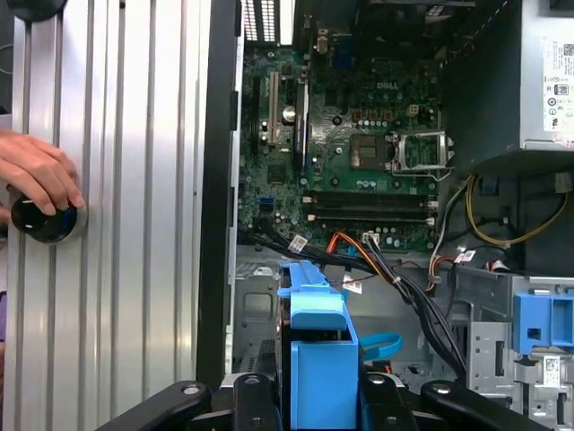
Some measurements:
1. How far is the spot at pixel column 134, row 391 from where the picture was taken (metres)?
about 0.442 m
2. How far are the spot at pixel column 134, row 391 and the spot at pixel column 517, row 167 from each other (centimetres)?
about 51.5 cm
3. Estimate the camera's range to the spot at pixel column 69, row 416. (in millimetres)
about 440 mm
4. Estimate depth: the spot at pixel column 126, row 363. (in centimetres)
about 44.3 cm
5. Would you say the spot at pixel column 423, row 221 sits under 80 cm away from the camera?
yes
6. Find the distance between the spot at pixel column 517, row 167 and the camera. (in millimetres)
about 370 mm
